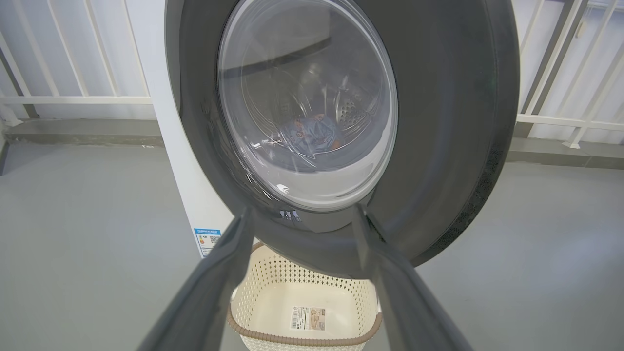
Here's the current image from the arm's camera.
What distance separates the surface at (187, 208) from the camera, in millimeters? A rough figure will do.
approx. 546 mm
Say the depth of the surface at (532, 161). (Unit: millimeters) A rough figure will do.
approx. 1256 mm
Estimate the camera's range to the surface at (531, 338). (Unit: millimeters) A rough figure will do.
approx. 478 mm
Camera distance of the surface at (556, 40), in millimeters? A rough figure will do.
approx. 1025 mm
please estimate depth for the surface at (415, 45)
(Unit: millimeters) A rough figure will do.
approx. 191 mm
